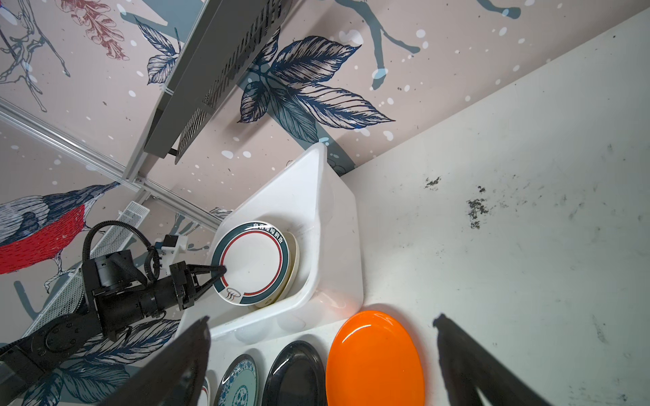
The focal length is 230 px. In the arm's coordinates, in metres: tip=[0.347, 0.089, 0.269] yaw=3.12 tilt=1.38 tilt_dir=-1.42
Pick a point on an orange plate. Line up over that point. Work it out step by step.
Orange plate: pixel (373, 374)
Going straight down, the gripper lands: below the image
Offset right in the image ≈ -0.134 m
Offset up in the image ≈ 0.049 m
Image right, in the arm's axes = (cos(yaw), sin(yaw)) = (cos(3.12), sin(3.12)) = (-1.000, 0.022)
Image up, in the arm's axes = (-sin(yaw), cos(yaw)) = (-0.022, -1.000)
Move = offset right · image right + offset up · image up = -0.134 · (-1.000, 0.022) + 0.049 · (-0.022, -1.000) = (0.133, -0.052) m
New position = tip + move = (0.347, 0.089) + (0.133, -0.052) = (0.480, 0.037) m
Distance to move = √(0.133² + (-0.052)²) = 0.143 m
Lined up already (within 0.02 m)? 0.143 ≥ 0.02, so no
